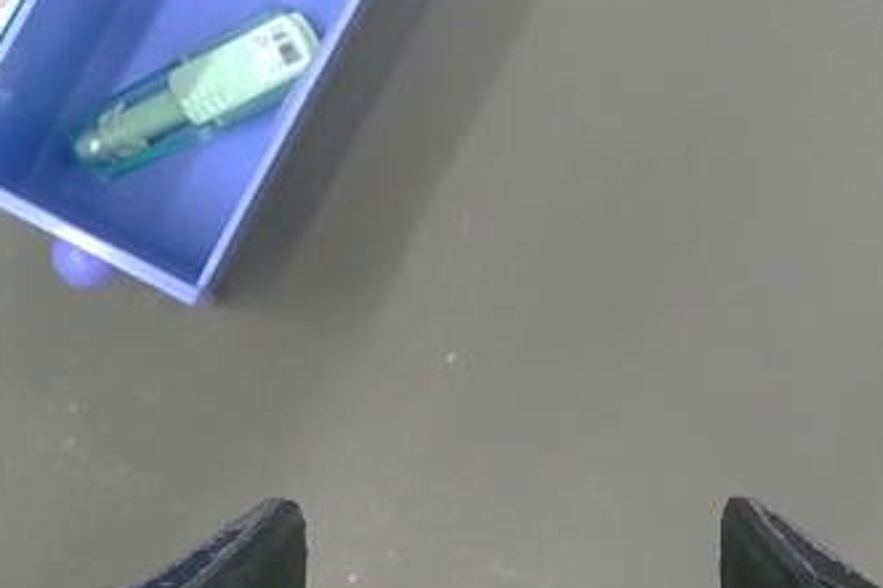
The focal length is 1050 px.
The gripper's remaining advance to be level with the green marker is 204 mm.
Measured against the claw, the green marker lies left.
